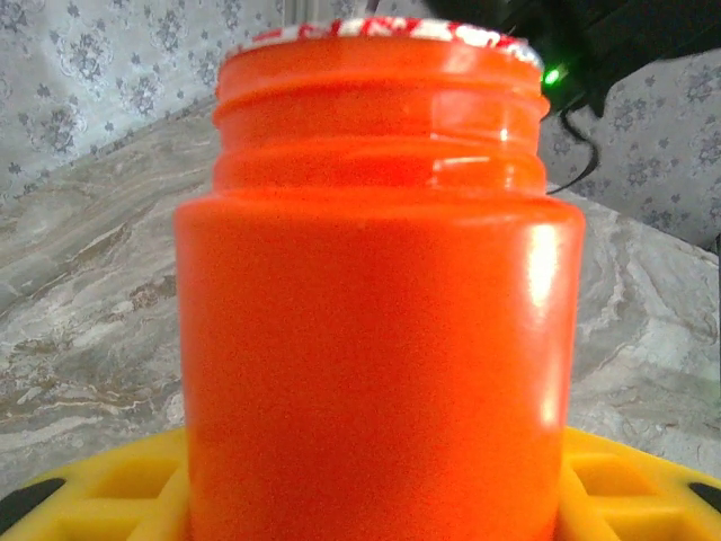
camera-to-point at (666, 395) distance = 41.5 centimetres
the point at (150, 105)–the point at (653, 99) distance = 66.4 centimetres
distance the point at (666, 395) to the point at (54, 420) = 52.1 centimetres
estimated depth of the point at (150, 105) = 57.7 centimetres
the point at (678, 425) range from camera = 39.4 centimetres
